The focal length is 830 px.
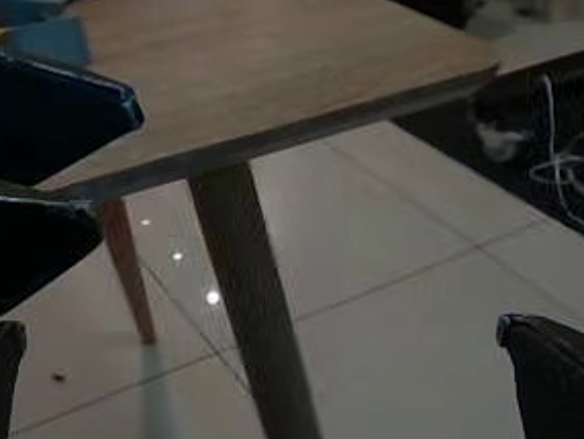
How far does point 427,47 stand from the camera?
523 mm

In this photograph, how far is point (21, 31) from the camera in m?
0.449

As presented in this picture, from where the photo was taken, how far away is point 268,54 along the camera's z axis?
0.515m

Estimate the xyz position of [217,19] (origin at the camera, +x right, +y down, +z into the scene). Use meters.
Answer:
(-0.052, -0.138, 0.570)

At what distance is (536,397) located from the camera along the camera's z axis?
0.347 ft

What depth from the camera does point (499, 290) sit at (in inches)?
53.74

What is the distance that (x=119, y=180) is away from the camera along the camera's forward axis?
0.408 m

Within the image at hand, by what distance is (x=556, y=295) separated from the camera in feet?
4.452

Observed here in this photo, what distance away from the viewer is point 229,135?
42.9 centimetres

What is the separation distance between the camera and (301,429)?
0.662 metres
